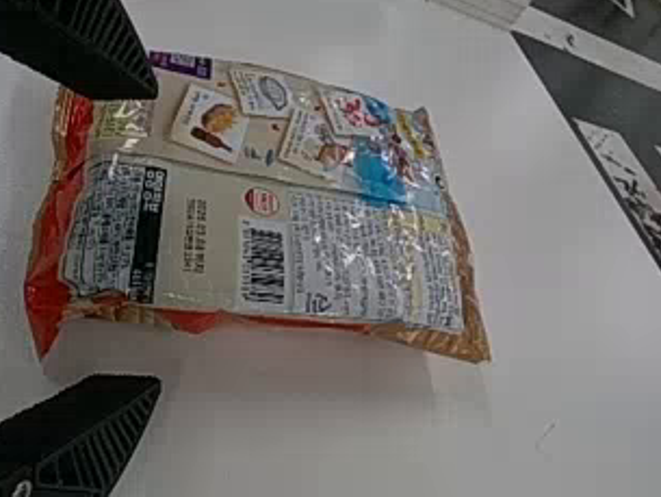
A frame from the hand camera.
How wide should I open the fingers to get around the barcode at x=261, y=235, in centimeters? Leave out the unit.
1.6
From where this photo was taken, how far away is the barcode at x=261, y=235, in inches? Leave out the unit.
7.7
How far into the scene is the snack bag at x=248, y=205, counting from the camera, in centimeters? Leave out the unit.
19.9
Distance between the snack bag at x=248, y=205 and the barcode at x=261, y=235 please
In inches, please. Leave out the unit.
0.6
